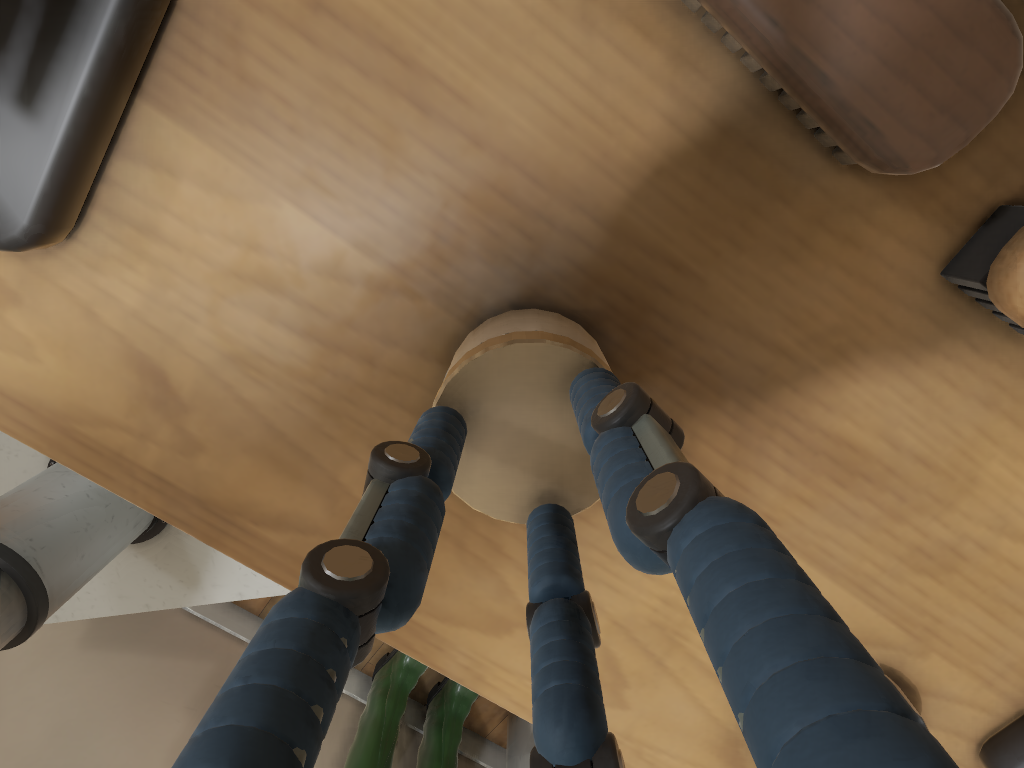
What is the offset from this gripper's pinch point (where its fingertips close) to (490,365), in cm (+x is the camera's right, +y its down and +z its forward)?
(-1.2, -3.1, 1.1)

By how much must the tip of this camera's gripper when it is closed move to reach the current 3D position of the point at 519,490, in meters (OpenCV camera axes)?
(-0.003, 0.012, 0.027)

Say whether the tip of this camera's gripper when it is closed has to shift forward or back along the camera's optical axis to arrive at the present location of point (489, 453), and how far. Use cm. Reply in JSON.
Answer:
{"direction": "forward", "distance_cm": 2.2}

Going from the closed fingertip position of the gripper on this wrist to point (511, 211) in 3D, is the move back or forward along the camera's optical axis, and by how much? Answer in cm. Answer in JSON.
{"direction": "forward", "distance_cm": 4.4}

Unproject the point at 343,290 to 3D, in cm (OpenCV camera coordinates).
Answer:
(-6.7, -3.7, 22.1)

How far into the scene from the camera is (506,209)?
0.685ft

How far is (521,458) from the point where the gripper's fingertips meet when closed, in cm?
2.2

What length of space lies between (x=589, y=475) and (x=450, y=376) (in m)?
0.058

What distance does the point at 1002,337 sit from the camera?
22.2cm

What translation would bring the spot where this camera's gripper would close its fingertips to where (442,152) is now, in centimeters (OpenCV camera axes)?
(-3.1, -11.0, 3.8)

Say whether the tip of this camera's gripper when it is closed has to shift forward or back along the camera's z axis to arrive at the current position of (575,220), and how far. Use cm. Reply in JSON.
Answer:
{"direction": "forward", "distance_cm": 4.5}

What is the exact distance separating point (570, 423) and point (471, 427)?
33 millimetres

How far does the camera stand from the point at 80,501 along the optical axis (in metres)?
0.745

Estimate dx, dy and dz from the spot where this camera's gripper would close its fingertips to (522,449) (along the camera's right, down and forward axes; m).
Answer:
(-0.002, -0.003, 0.021)

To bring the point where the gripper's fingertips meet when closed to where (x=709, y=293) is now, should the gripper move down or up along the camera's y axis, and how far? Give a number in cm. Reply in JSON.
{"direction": "up", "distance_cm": 6.1}

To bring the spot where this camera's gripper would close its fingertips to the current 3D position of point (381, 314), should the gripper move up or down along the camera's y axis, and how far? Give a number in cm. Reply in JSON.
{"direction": "up", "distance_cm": 5.3}

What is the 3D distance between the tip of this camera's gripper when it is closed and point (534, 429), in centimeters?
2.1

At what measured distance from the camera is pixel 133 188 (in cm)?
20.9

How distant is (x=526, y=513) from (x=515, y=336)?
0.208ft

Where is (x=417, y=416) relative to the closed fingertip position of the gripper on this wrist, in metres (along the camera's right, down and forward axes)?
(-0.046, -0.011, 0.073)
